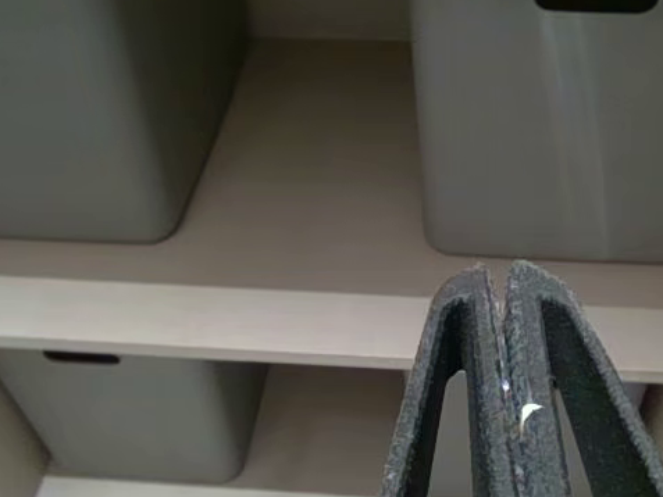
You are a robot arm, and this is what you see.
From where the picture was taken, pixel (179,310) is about 769 millimeters away.
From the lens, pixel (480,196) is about 728 millimeters away.
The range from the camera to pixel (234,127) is 939 millimeters.
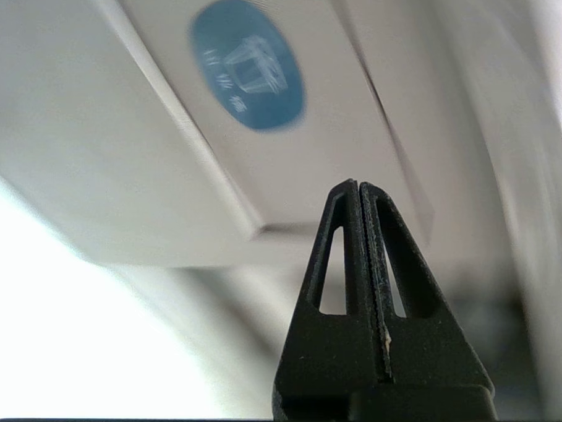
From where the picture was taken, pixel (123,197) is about 538 millimeters away.
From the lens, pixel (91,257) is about 803 millimeters away.
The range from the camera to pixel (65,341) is 815 millimeters.
